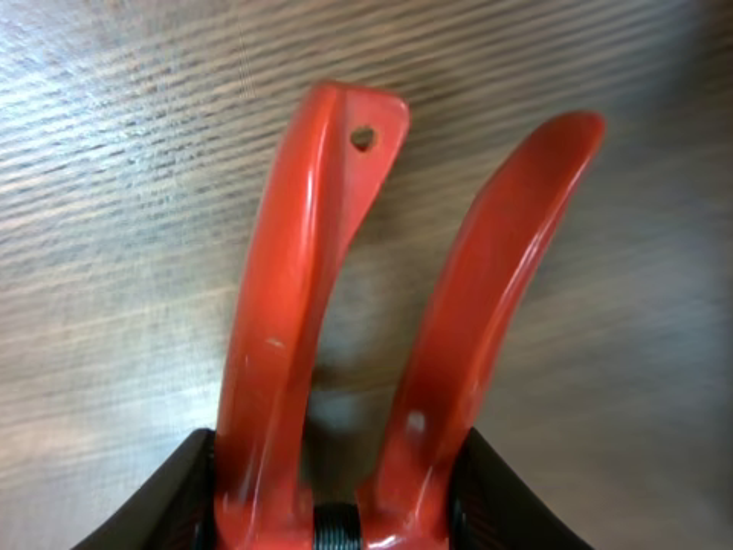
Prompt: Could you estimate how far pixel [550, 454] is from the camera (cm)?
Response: Depth: 13.0 centimetres.

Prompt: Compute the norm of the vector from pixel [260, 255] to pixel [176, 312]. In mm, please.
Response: About 41 millimetres.

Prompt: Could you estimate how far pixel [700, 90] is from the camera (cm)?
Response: 9.7 centimetres, roughly.

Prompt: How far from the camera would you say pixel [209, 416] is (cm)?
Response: I'd say 11.6 centimetres.

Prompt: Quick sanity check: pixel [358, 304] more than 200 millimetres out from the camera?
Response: No

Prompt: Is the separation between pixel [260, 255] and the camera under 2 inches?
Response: No

